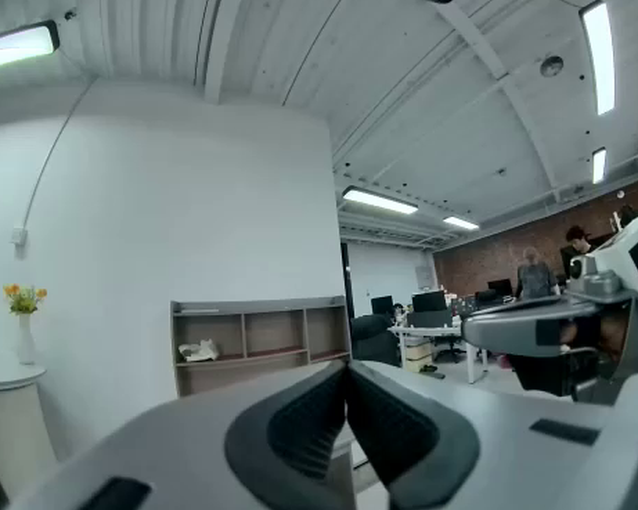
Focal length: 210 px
Along the camera's viewing axis, the spot at pixel (281, 311) is 46 inches out.
Along the camera's viewing axis, the spot at pixel (198, 221) is 43 inches out.
Along the camera's viewing axis, the spot at pixel (384, 185) is 118 inches out.
Along the camera's viewing axis, the spot at pixel (429, 354) is 124 inches out.
Along the camera's viewing axis, the spot at pixel (271, 358) is 42 inches out.
Along the camera's viewing axis, the spot at pixel (317, 209) is 58 inches out.
